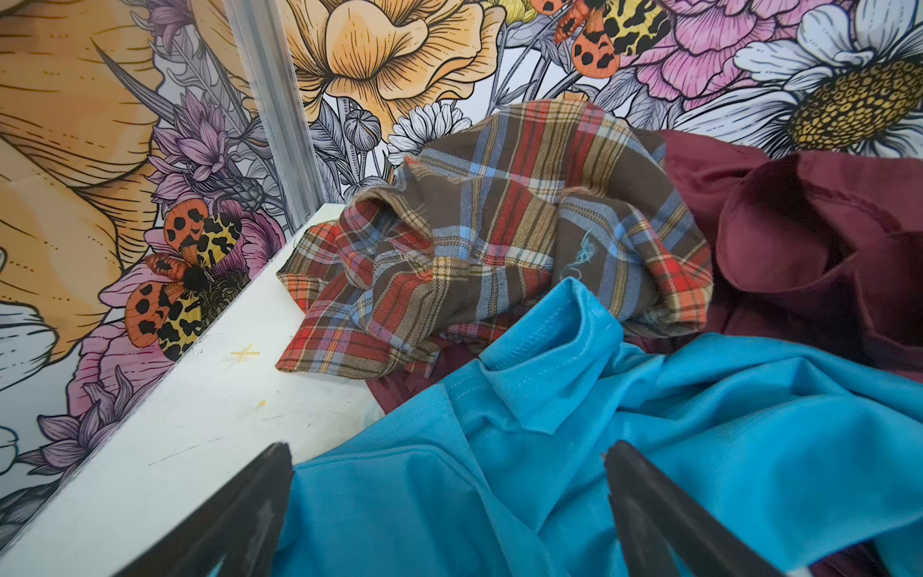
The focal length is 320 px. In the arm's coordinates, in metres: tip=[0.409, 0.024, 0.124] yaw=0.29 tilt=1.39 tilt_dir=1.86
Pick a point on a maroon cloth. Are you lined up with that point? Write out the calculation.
Maroon cloth: at (809, 223)
Going straight down, the gripper lands at: (449, 559)
Offset right in the picture ≈ 0.205 m
Offset up in the picture ≈ 0.115 m
Picture right, in the arm's axes = (cos(yaw), sin(yaw)) = (cos(0.29), sin(0.29)) = (0.958, 0.286)
Picture up, in the arm's axes = (-sin(yaw), cos(yaw)) = (-0.286, 0.958)
Move = offset right × picture right + offset up × picture up = 0.205 × (0.958, 0.286) + 0.115 × (-0.286, 0.958) = (0.163, 0.169) m
Target = tip + move = (0.409, 0.024) + (0.163, 0.169) = (0.572, 0.193) m
Distance to move = √(0.163² + 0.169²) = 0.235 m
Lined up (within 0.02 m)? 0.235 ≥ 0.02, so no
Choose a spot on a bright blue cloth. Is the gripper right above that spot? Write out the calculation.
Bright blue cloth: at (466, 487)
Going straight down, the gripper lands at: (449, 559)
Offset right in the picture ≈ 0.009 m
Offset up in the picture ≈ 0.024 m
Picture right, in the arm's axes = (cos(yaw), sin(yaw)) = (cos(0.29), sin(0.29)) = (0.958, 0.286)
Picture up, in the arm's axes = (-sin(yaw), cos(yaw)) = (-0.286, 0.958)
Move = offset right × picture right + offset up × picture up = 0.009 × (0.958, 0.286) + 0.024 × (-0.286, 0.958) = (0.002, 0.026) m
Target = tip + move = (0.409, 0.024) + (0.002, 0.026) = (0.411, 0.050) m
Distance to move = √(0.002² + 0.026²) = 0.026 m
Lined up (within 0.02 m)? 0.026 ≥ 0.02, so no
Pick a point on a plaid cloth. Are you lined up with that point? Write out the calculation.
Plaid cloth: at (392, 275)
Going straight down, the gripper lands at: (449, 559)
Offset right in the picture ≈ -0.031 m
Offset up in the picture ≈ 0.112 m
Picture right, in the arm's axes = (cos(yaw), sin(yaw)) = (cos(0.29), sin(0.29)) = (0.958, 0.286)
Picture up, in the arm's axes = (-sin(yaw), cos(yaw)) = (-0.286, 0.958)
Move = offset right × picture right + offset up × picture up = -0.031 × (0.958, 0.286) + 0.112 × (-0.286, 0.958) = (-0.062, 0.098) m
Target = tip + move = (0.409, 0.024) + (-0.062, 0.098) = (0.347, 0.122) m
Distance to move = √((-0.062)² + 0.098²) = 0.116 m
Lined up (within 0.02 m)? 0.116 ≥ 0.02, so no
